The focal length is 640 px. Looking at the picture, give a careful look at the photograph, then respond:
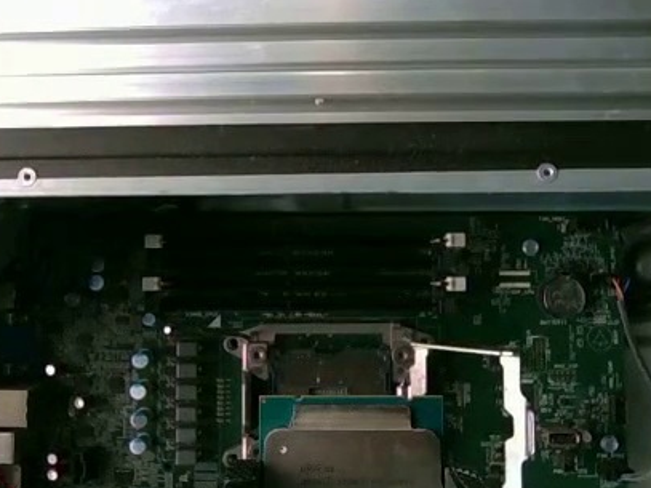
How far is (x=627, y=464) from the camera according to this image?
0.307 meters

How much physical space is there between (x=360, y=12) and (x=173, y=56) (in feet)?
0.347

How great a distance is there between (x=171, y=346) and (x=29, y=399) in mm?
68

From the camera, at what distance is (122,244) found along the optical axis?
31.5cm

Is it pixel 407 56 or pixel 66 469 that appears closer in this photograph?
pixel 66 469

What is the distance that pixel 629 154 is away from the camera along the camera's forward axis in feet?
0.539

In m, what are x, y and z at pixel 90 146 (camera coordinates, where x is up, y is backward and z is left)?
(0.026, -0.167, 0.063)

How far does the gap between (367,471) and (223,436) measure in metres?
0.167

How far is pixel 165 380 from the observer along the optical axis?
31.1 centimetres

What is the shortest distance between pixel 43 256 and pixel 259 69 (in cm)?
15.0

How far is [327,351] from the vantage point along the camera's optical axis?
1.018ft

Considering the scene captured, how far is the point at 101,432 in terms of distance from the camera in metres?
0.310

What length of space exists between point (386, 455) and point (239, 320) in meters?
0.165

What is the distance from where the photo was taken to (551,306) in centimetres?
30.7

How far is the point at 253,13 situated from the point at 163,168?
0.692 ft

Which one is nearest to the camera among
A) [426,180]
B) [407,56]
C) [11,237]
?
[426,180]

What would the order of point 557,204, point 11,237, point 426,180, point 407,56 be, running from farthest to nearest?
point 407,56 > point 557,204 > point 11,237 > point 426,180

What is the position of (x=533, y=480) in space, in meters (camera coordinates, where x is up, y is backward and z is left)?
(-0.114, -0.308, -0.100)

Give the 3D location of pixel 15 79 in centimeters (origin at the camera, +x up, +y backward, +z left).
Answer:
(9.2, -34.6, 17.4)

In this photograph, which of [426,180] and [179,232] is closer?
[426,180]

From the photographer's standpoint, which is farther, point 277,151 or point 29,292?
point 29,292

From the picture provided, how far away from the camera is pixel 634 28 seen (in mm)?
342

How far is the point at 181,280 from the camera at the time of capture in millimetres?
312
